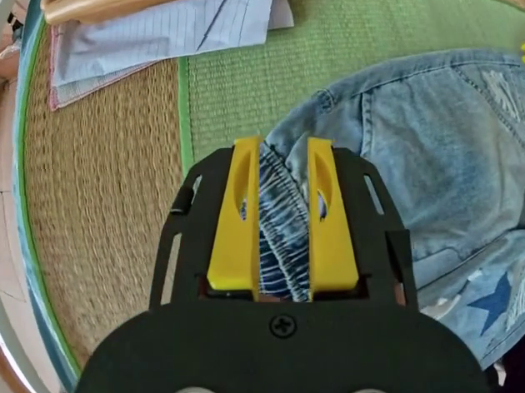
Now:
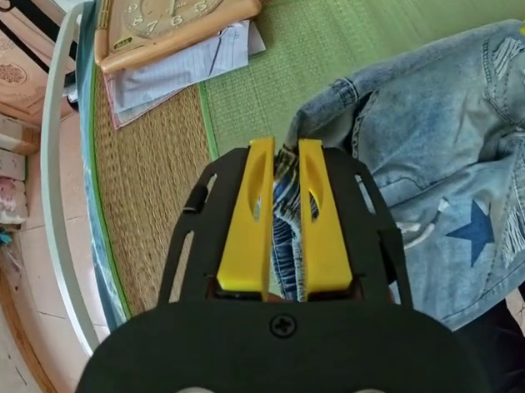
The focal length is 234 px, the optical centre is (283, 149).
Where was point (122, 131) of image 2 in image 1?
[60, 114]
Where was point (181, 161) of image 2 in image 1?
[136, 179]
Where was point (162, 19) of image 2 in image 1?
out of view
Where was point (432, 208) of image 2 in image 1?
[464, 278]
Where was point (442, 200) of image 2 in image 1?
[477, 270]
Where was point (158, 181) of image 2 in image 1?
[101, 203]
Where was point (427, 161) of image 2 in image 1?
[473, 227]
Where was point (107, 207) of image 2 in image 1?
[36, 224]
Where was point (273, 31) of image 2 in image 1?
[307, 2]
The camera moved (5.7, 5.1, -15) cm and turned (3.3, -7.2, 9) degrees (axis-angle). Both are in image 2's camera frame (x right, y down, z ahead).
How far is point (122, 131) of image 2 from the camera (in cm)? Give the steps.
Same point in image 1: (60, 114)
Lens distortion: too large to triangulate
Depth ≈ 41.9 cm
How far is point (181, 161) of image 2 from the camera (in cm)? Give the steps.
Same point in image 1: (136, 179)
Lens distortion: too large to triangulate
Depth ≈ 40.3 cm
